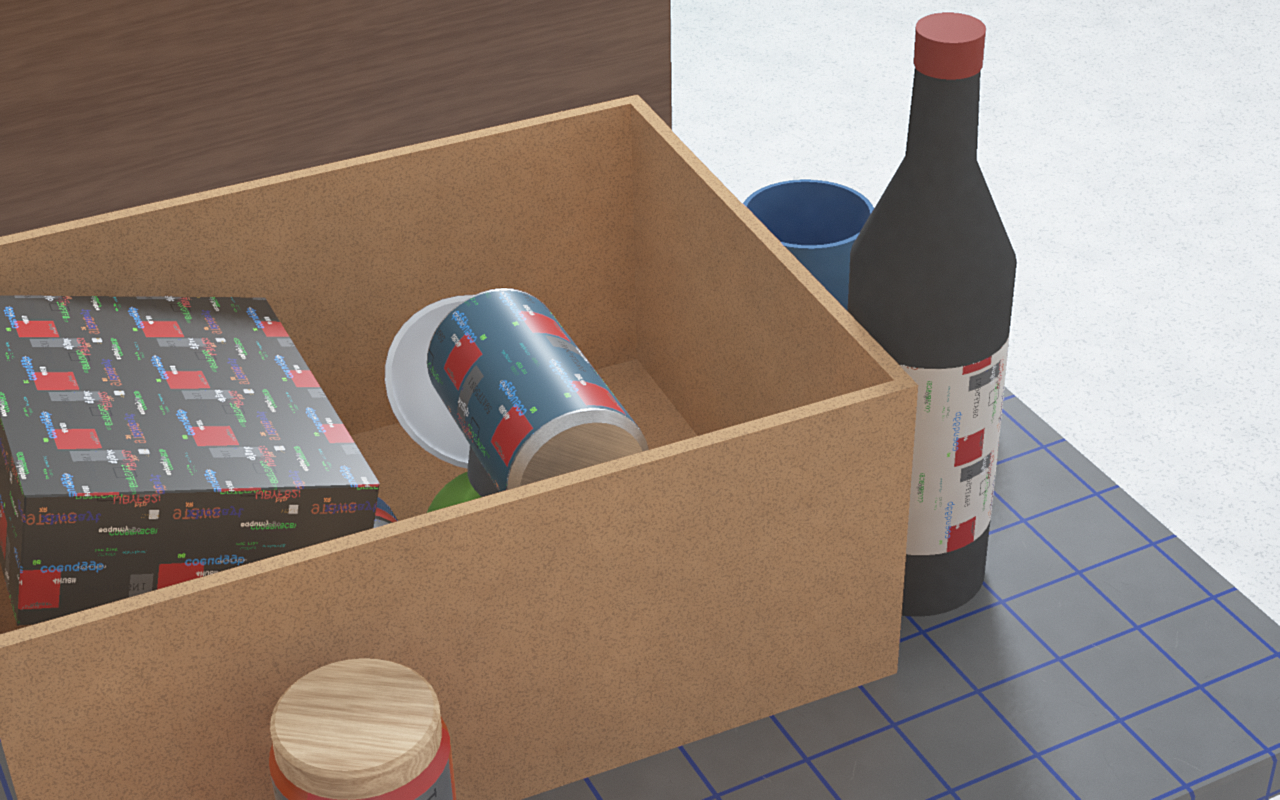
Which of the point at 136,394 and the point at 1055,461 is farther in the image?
the point at 1055,461

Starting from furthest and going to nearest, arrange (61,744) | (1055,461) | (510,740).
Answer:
(1055,461), (510,740), (61,744)

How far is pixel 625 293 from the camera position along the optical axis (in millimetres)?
1167

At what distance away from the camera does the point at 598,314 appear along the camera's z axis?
116.8 centimetres

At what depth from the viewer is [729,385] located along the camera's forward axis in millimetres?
1070

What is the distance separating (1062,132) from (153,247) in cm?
209.3

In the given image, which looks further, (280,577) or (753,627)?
(753,627)

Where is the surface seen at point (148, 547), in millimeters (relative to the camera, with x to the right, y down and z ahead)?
(-201, 60, 837)

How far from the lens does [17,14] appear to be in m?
1.240

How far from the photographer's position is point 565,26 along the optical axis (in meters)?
1.425

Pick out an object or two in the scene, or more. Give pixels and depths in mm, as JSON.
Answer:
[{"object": "jar", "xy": [360, 736], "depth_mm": 760}, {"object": "can", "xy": [525, 391], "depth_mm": 886}]

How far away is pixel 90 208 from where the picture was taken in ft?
4.361

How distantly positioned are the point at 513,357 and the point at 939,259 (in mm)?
193

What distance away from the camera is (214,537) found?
84.7cm

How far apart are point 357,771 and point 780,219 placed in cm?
56.3

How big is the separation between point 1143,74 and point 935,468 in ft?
7.367

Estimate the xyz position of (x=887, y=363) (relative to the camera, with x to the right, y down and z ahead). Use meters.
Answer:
(0.109, -0.016, 0.897)

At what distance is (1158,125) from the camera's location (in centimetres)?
292.8
